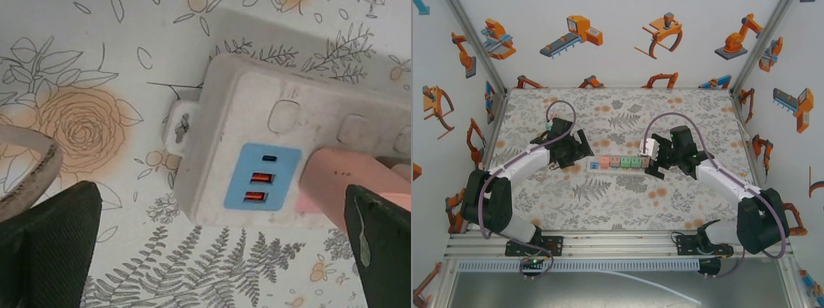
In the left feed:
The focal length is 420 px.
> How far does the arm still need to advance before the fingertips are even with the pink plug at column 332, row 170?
3.0 cm
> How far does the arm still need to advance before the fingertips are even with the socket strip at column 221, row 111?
3.9 cm
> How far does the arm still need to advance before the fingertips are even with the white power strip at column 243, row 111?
4.2 cm
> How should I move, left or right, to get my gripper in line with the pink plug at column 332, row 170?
right
